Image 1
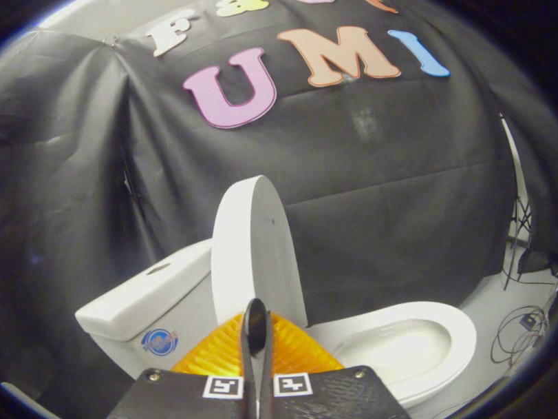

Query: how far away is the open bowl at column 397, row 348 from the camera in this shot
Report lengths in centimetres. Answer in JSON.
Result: {"value_cm": 33.8}
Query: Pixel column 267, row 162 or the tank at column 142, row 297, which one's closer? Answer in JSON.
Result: {"value": "tank at column 142, row 297"}
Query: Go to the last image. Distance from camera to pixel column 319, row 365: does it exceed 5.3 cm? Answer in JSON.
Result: {"value": true}
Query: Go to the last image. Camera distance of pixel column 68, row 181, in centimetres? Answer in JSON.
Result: {"value_cm": 39.2}
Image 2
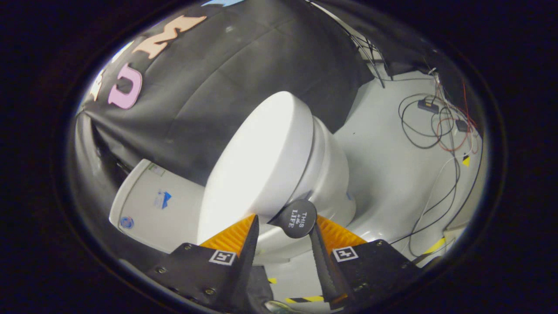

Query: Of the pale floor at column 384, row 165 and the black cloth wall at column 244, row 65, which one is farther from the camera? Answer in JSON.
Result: {"value": "black cloth wall"}
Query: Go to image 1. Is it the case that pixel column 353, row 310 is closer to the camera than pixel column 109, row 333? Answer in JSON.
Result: {"value": false}
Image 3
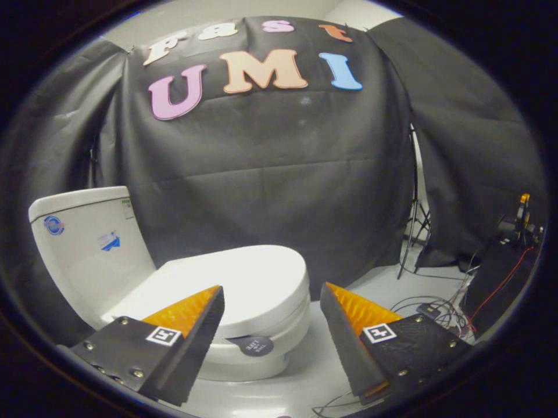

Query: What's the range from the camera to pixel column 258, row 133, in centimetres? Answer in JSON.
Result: {"value_cm": 71.0}
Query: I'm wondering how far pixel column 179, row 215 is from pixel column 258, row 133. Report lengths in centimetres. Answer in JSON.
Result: {"value_cm": 51.3}
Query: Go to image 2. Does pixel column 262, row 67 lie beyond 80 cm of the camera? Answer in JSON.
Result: {"value": false}
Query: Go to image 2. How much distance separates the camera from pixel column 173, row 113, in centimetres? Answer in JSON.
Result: {"value_cm": 50.7}
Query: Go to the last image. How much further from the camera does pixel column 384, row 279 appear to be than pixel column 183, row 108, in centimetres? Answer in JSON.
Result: {"value_cm": 15.4}
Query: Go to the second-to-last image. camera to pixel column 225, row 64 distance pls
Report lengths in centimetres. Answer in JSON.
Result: {"value_cm": 43.6}
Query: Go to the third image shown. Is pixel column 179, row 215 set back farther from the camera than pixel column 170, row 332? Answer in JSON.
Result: {"value": true}
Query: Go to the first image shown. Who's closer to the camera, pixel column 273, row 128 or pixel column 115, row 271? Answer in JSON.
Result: {"value": "pixel column 115, row 271"}
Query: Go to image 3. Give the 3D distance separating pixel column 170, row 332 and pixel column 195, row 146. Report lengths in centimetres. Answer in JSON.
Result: {"value_cm": 79.5}
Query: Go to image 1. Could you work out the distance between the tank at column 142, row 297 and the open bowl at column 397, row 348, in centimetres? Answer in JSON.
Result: {"value_cm": 48.2}
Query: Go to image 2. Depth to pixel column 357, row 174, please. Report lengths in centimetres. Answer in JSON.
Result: {"value_cm": 47.5}
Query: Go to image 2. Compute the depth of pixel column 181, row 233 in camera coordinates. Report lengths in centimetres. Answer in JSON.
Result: {"value_cm": 28.9}
